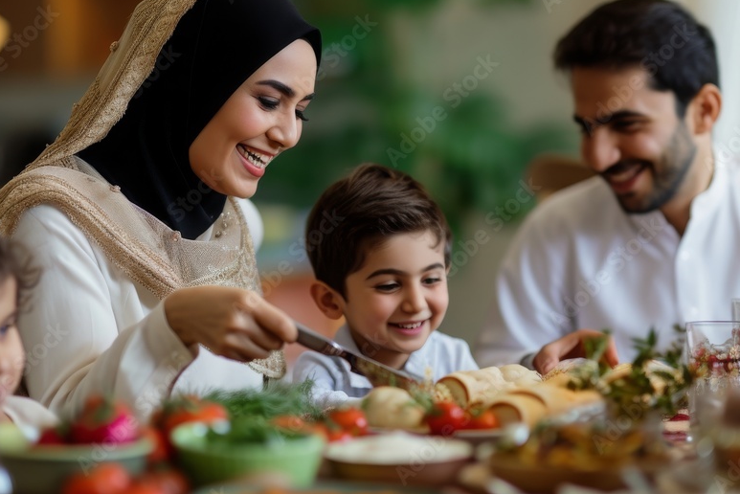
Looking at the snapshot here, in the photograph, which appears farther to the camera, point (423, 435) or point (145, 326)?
point (145, 326)

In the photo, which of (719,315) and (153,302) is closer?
(153,302)

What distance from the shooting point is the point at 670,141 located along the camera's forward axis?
306 centimetres

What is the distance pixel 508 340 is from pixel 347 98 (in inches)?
85.5

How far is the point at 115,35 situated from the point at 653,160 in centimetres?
406

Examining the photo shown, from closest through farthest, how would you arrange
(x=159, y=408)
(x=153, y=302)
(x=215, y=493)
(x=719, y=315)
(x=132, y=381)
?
(x=215, y=493) < (x=159, y=408) < (x=132, y=381) < (x=153, y=302) < (x=719, y=315)

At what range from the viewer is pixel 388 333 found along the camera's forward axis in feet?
7.28

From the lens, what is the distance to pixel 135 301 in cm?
209

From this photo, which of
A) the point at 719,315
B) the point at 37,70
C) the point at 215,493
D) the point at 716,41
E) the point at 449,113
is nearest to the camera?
the point at 215,493

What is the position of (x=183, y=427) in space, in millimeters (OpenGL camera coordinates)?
(-212, -205, -1173)

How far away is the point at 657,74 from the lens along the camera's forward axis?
9.99 ft

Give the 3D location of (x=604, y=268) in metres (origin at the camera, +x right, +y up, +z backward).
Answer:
(0.72, -0.07, -3.15)

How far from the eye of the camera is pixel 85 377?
177cm

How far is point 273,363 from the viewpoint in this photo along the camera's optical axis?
2.30 m

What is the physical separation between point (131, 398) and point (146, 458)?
56 centimetres

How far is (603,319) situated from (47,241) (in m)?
1.74

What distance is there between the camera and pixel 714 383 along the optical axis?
1.56 m

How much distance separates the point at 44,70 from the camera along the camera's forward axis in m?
6.13

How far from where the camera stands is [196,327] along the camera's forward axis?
5.34ft

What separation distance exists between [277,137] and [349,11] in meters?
2.94

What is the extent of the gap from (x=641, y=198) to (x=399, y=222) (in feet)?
3.65

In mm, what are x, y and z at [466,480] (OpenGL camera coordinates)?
(101, -243, -1075)

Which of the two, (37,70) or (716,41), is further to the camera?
(37,70)
